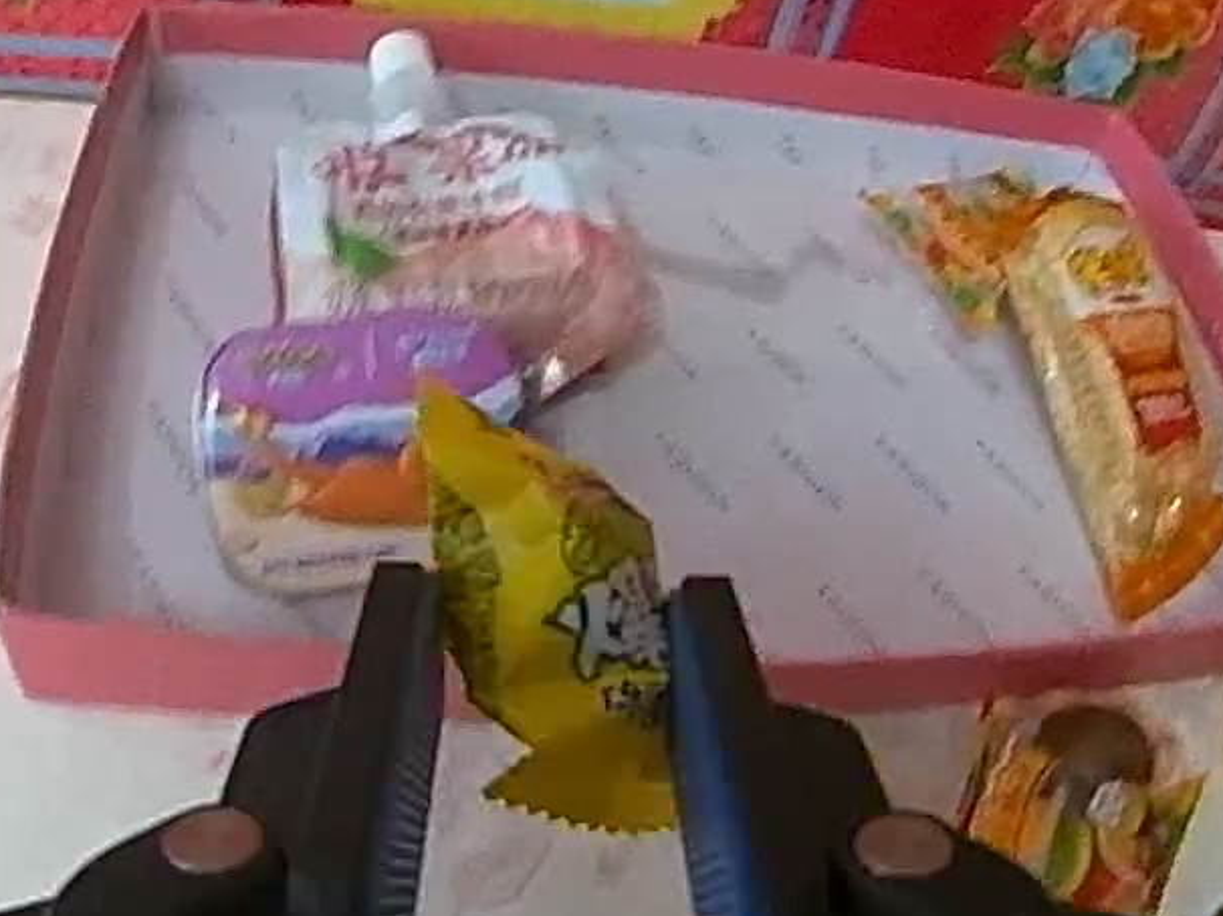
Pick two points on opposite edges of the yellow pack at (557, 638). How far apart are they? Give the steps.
Actual size ~ 3.9 cm
Endpoints: (531, 438), (582, 830)
Size in pixels = sqrt((582 - 531)**2 + (830 - 438)**2) = 395 px
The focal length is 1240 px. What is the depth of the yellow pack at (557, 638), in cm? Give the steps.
Distance = focal length * actual size / size in pixels = 1240 * 3.9 / 395 = 12.2 cm
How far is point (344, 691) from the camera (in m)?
0.096
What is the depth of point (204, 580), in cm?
21.6
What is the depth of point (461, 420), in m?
0.125
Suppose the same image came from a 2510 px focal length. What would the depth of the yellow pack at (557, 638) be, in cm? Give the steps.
Distance = focal length * actual size / size in pixels = 2510 * 3.9 / 395 = 24.8 cm
